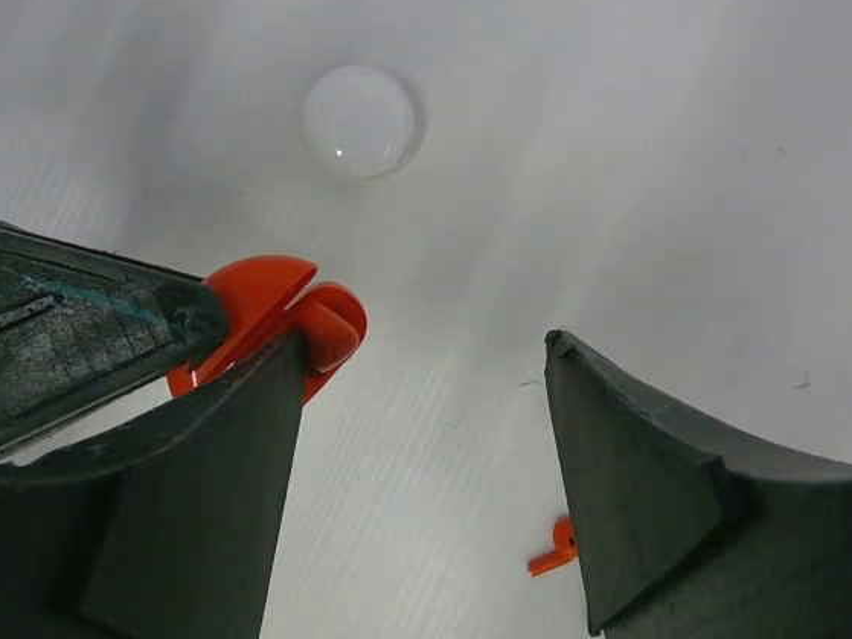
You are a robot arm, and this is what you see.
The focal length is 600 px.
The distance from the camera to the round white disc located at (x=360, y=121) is 26 centimeters.
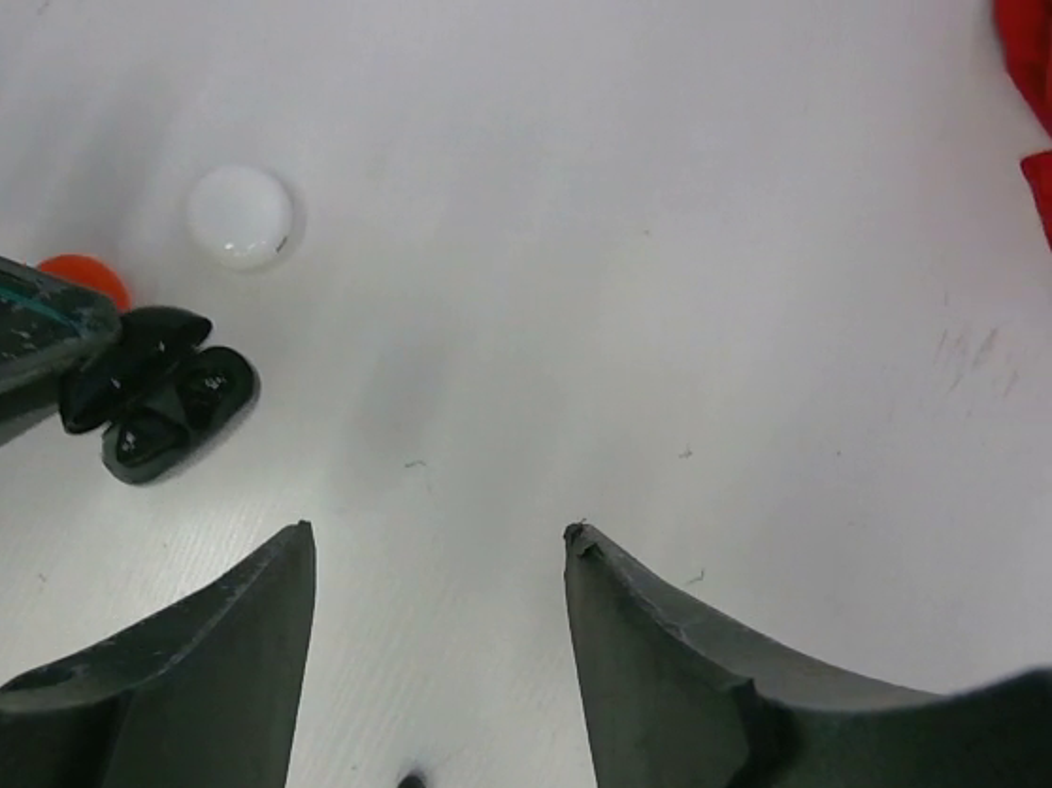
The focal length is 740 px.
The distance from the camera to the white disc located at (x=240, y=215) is 33 centimeters.
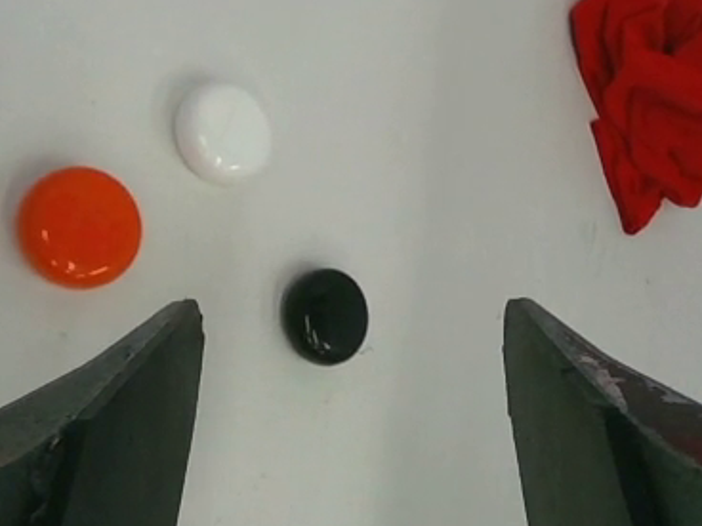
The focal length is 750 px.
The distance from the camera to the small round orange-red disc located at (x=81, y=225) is 29 centimeters.
